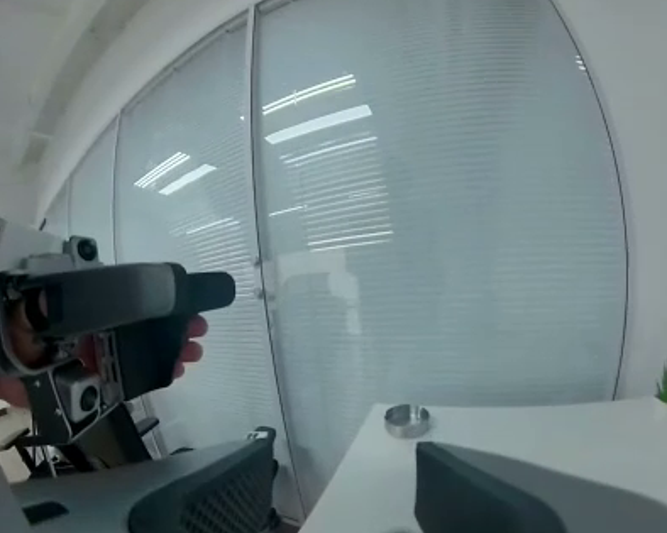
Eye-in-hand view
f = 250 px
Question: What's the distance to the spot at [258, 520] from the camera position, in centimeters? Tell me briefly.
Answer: Approximately 6.2 centimetres.

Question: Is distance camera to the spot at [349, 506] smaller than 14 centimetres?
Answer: no

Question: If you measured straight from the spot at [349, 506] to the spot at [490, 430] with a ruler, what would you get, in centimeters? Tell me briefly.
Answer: Approximately 33.8 centimetres.

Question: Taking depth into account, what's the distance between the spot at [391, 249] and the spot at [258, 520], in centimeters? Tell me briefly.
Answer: Estimated: 67.9 centimetres.

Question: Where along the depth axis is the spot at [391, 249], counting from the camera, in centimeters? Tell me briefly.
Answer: 69.9 centimetres or so.

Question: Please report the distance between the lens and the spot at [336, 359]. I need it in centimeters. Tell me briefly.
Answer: The camera is 75.7 centimetres from the spot at [336, 359].

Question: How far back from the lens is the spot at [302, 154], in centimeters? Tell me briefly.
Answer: Close to 80.1 centimetres.

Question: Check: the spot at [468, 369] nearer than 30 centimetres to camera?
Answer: no

